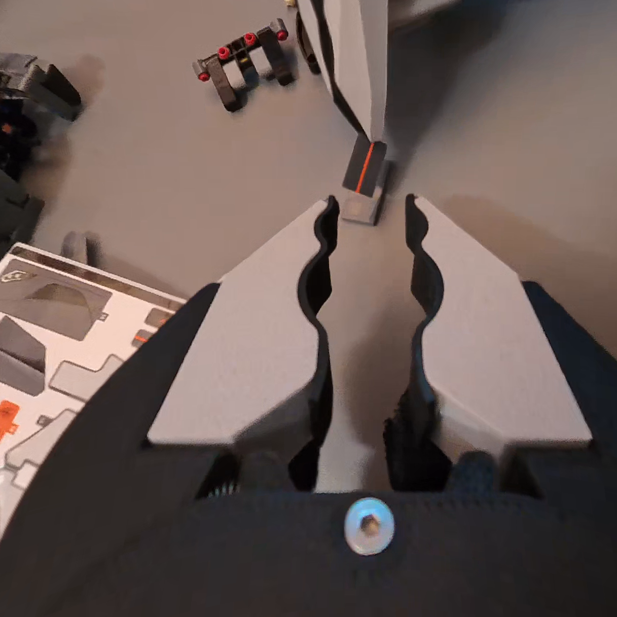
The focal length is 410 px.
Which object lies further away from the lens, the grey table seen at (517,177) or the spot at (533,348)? the grey table seen at (517,177)
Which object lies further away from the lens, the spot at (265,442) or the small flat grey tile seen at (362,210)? the small flat grey tile seen at (362,210)
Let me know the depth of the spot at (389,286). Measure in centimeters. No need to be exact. roughly 17 cm
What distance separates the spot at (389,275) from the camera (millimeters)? roughly 172 mm
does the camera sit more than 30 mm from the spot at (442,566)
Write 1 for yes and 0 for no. 1
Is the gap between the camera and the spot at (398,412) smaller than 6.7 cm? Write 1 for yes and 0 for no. 0
